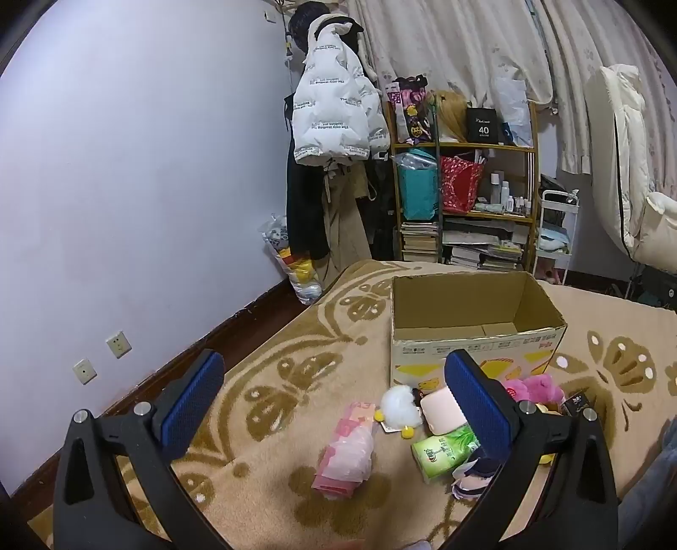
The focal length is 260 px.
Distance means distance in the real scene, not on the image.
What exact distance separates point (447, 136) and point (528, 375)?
3.585 ft

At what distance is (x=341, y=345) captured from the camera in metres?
0.459

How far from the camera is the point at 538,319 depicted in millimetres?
311

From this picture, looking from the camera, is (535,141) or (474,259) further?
(474,259)

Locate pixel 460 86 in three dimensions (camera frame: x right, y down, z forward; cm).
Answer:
(63.2, -95.6, 94.3)

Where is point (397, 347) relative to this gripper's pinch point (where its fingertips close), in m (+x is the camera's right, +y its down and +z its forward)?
(0.071, 0.045, 0.148)

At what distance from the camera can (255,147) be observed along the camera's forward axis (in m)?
1.160

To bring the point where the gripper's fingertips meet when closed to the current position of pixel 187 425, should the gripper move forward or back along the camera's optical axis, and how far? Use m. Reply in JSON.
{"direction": "back", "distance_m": 0.066}

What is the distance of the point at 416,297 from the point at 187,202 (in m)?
0.982

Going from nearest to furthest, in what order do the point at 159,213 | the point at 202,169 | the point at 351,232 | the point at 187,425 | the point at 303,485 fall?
the point at 187,425 < the point at 303,485 < the point at 159,213 < the point at 202,169 < the point at 351,232

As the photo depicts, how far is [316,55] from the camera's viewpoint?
0.802 metres

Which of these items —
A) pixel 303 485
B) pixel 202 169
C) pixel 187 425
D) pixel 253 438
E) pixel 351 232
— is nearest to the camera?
pixel 187 425

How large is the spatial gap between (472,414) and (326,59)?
1180mm

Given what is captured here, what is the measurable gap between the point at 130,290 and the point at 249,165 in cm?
80.3

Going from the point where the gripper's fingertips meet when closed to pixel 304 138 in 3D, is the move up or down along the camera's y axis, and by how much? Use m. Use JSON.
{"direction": "up", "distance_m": 0.529}

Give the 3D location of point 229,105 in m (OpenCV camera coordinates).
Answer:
(-0.503, -0.812, 0.978)

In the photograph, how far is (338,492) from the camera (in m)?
0.201

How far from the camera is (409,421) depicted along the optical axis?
0.266 metres

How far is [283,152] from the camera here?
1.310m

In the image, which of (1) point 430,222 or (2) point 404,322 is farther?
(1) point 430,222

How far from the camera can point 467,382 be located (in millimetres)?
81

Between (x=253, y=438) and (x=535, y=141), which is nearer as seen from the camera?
(x=253, y=438)

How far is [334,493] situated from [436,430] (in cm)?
13.1

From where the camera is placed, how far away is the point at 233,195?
1121mm

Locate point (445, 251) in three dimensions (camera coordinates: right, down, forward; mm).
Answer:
(557, -121, 1227)

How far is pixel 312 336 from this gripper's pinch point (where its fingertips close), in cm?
37.1

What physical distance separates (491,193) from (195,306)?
1.484 metres
